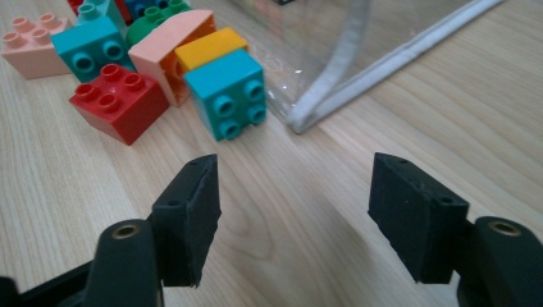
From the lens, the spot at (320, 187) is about 12.8 cm away.
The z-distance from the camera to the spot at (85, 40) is 14.3 cm.
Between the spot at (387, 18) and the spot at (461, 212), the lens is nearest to the spot at (461, 212).
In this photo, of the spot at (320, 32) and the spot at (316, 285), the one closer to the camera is the spot at (316, 285).
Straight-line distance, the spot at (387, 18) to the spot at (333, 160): 12.8 cm.
